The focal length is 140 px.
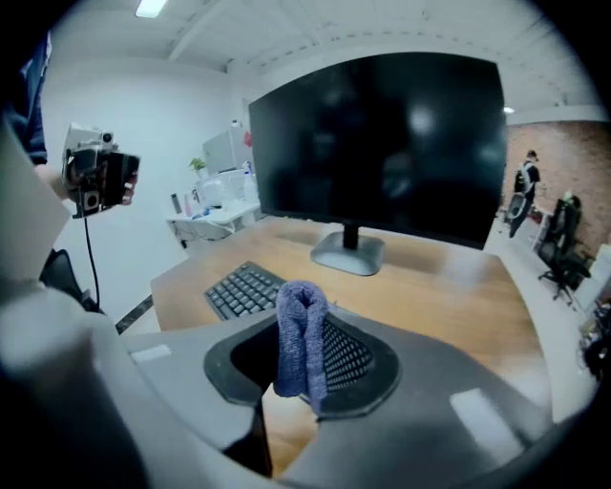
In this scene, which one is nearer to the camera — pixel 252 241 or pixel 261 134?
pixel 261 134

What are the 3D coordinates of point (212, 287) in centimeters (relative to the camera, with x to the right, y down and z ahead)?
(-22.1, 11.2, 29.4)

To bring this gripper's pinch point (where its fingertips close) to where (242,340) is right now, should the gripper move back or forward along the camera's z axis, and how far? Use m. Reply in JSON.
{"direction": "back", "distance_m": 0.054}

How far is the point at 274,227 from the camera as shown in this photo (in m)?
0.615

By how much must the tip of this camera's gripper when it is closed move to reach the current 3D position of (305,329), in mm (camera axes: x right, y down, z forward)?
(6, 1, -28)

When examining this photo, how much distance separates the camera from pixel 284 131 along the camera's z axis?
0.313m

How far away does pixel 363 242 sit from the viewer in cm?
41.2

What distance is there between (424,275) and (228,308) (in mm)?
424

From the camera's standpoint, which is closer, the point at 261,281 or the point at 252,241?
the point at 261,281

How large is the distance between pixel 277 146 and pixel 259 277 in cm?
34.0

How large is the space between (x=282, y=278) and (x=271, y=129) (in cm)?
39.4

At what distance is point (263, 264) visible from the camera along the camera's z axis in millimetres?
389

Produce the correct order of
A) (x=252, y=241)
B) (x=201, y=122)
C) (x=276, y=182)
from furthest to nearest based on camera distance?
(x=201, y=122), (x=252, y=241), (x=276, y=182)

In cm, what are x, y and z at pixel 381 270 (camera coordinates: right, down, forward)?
(17.6, 7.4, 31.1)

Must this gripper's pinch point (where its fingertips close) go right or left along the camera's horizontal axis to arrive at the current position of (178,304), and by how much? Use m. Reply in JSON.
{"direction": "left", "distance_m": 0.307}

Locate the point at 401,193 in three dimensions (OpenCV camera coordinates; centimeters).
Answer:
(18.0, -8.7, 23.7)

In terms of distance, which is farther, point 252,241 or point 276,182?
point 252,241

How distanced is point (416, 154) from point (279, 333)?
0.314 metres

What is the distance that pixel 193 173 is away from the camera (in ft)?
4.566

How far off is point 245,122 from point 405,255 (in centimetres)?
255.0

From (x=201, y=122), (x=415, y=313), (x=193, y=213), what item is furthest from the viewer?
(x=201, y=122)

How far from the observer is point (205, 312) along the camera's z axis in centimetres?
24.8

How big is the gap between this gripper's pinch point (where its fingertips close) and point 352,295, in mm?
193

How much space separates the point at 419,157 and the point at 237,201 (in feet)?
3.442

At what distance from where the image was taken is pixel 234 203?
946 millimetres

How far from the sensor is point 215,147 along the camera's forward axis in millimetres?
1342

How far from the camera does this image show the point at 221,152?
1.345 meters
